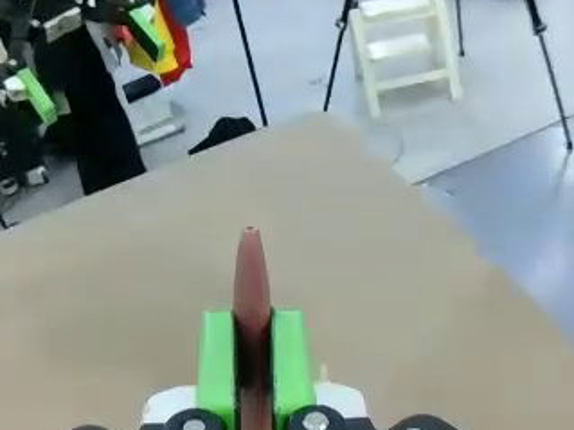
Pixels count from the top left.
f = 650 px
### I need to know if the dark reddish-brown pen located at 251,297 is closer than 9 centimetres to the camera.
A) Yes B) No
B

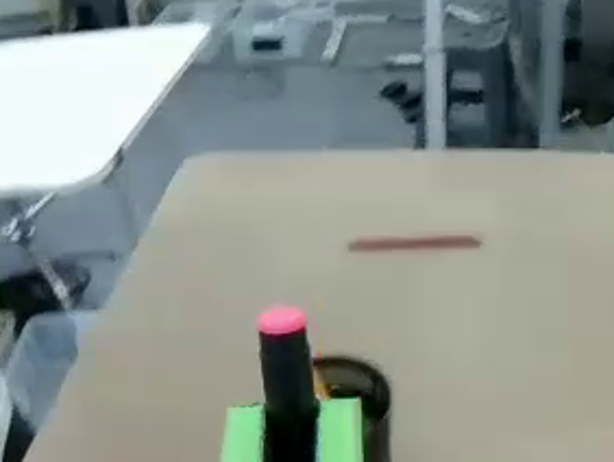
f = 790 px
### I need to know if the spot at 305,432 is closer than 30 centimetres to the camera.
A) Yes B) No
A

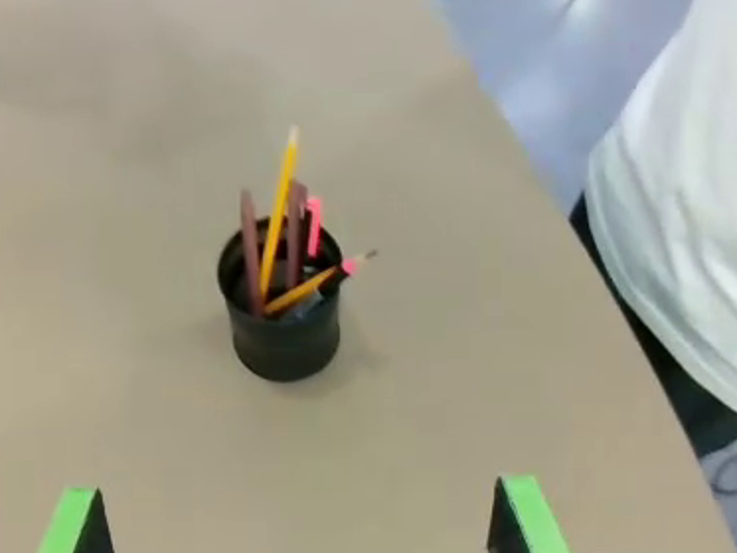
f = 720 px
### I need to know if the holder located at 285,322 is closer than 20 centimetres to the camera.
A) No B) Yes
A

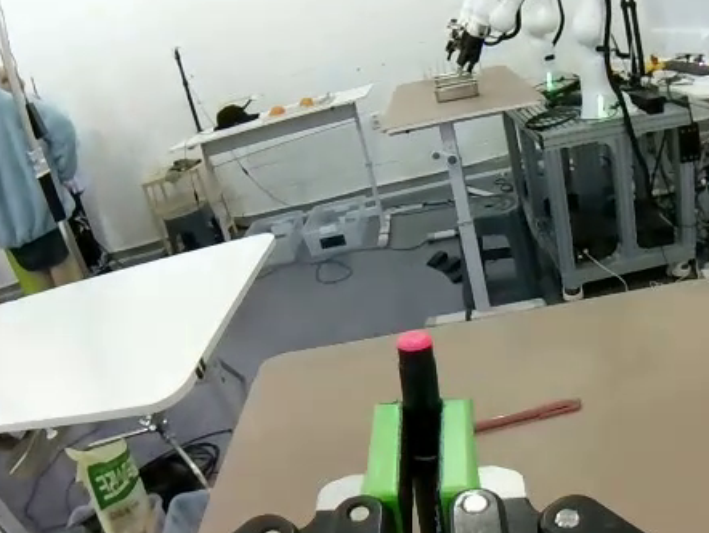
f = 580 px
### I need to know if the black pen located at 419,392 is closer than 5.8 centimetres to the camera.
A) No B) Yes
A

